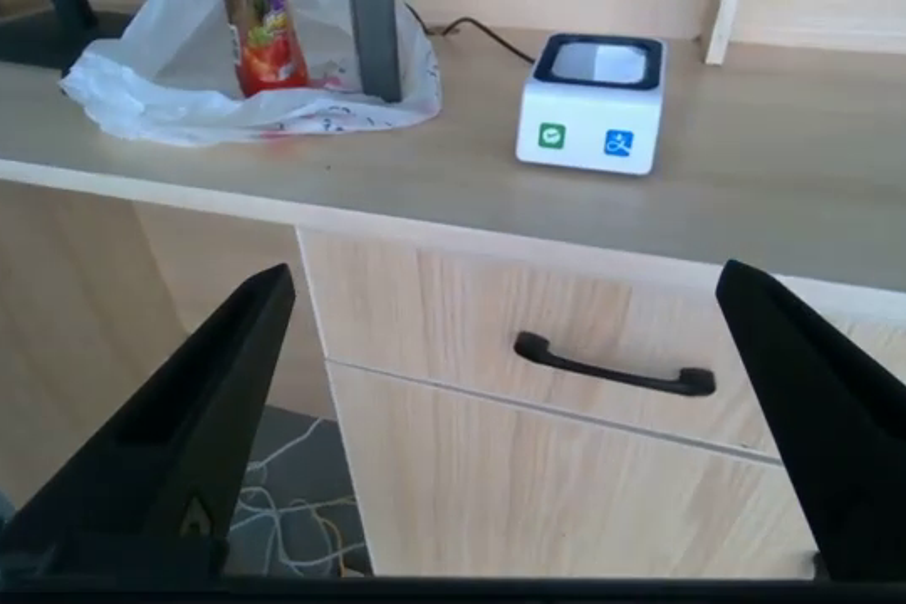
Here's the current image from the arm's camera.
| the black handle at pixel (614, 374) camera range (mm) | 356 |
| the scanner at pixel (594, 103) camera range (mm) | 355 |
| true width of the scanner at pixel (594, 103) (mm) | 88 |
